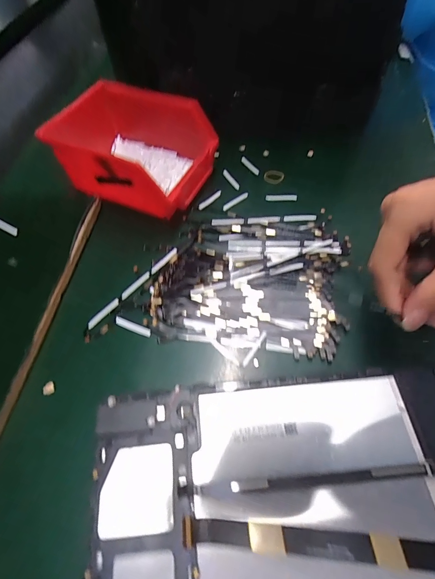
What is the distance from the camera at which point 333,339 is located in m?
0.260

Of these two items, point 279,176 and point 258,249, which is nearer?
point 258,249

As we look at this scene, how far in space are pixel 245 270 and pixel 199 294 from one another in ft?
0.153

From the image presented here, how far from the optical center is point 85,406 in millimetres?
250

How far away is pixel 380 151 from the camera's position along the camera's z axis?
0.423 meters

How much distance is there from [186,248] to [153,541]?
223mm

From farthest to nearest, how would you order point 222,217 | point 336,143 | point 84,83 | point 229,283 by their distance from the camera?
point 84,83 → point 336,143 → point 222,217 → point 229,283

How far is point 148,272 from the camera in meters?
0.306

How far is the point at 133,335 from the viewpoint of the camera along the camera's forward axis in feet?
0.903

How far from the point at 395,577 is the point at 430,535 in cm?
2.9

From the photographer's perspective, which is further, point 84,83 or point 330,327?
point 84,83

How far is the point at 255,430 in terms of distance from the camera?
0.209 meters

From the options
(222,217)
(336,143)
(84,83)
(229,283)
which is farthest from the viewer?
(84,83)

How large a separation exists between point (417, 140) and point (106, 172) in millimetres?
380

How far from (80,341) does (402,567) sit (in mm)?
251

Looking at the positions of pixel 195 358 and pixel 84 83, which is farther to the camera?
pixel 84 83

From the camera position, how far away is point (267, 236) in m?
0.327

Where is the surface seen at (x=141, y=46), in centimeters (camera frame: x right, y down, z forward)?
(-9.0, -29.0, 39.8)

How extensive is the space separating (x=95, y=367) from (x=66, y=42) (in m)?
0.824

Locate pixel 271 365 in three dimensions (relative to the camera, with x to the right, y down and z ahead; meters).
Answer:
(0.041, 0.058, 0.257)

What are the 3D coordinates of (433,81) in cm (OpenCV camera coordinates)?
(38.4, -37.0, 59.7)

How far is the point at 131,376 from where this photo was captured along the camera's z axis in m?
0.262

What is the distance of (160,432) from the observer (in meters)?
0.208
